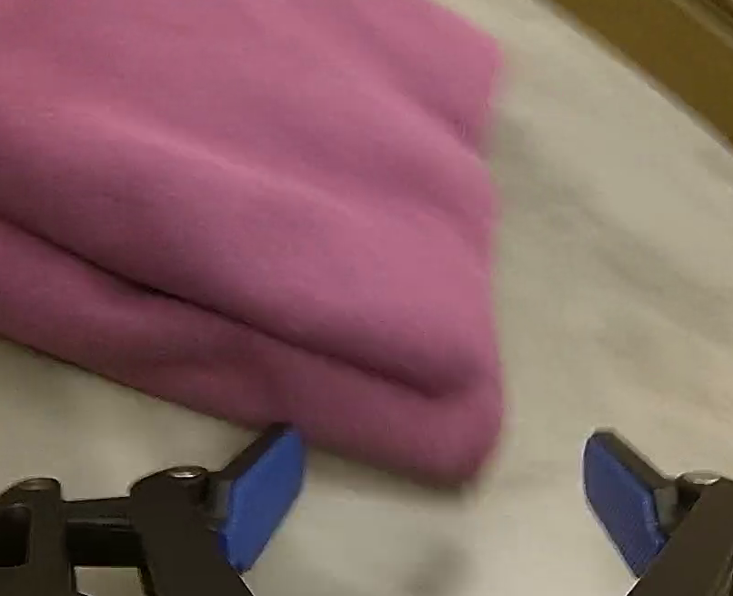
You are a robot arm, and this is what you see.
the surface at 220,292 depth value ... 157 millimeters
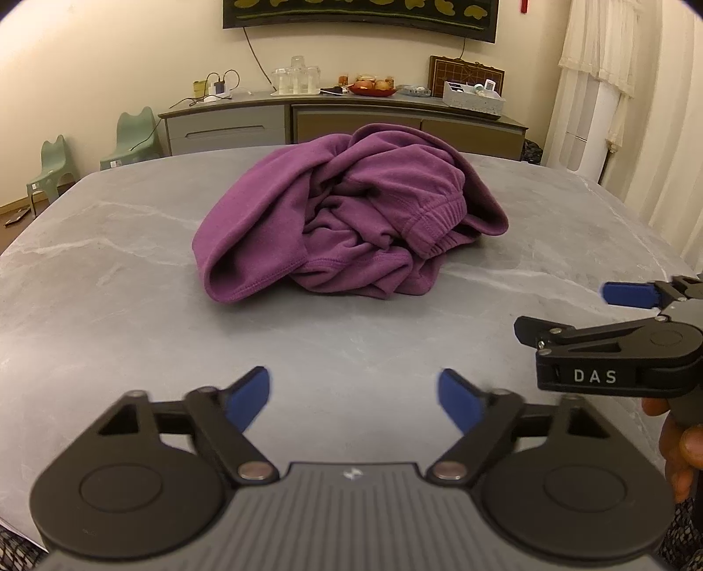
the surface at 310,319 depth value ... 241 millimeters
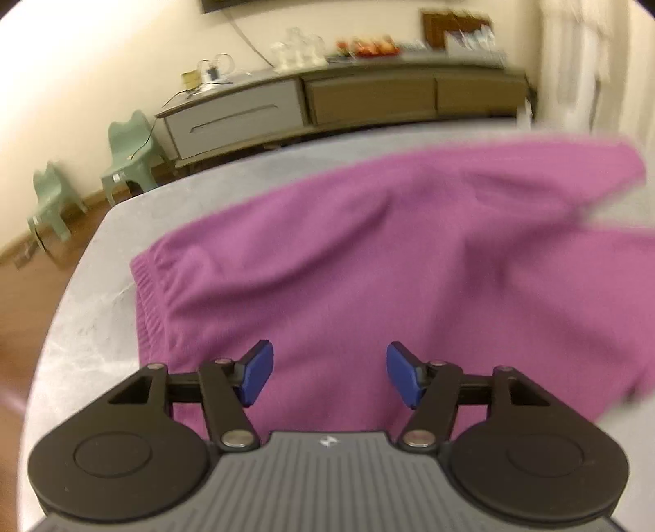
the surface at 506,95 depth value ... 1112 millimeters
